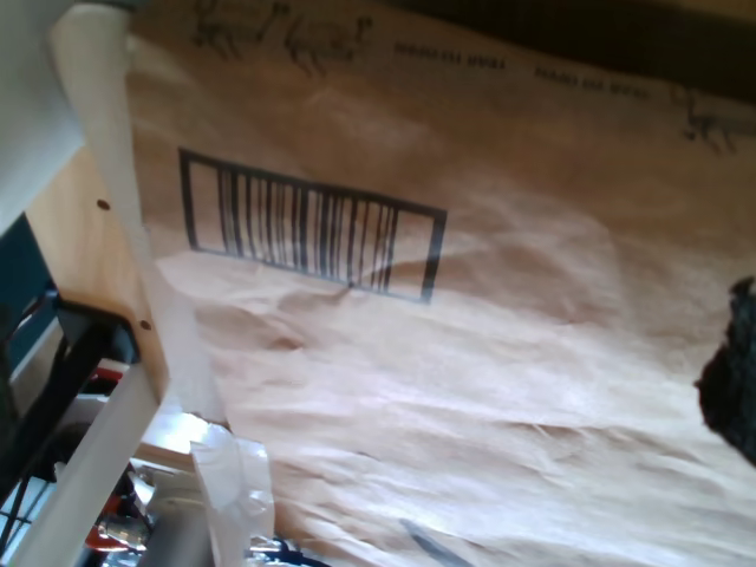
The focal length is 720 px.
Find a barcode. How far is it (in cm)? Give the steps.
Position in the image: (311, 225)
Endpoints: (181, 198), (440, 258)
Size in the image = √((440 − 181)² + (258 − 198)²) = 266 px
Physical size ≈ 7.7 cm
Depth = focal length × physical size / size in the image = 720 × 7.7 / 266 = 20.8 cm
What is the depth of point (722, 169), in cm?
16.8
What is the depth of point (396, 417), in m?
0.32
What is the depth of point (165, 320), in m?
0.30
